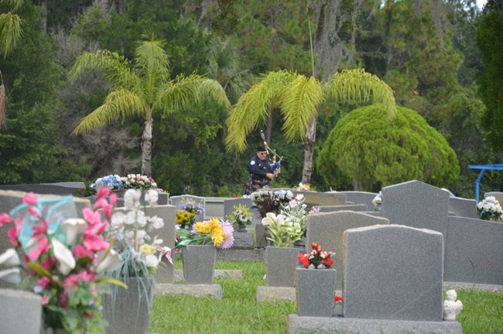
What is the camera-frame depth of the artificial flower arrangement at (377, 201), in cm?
1678.1
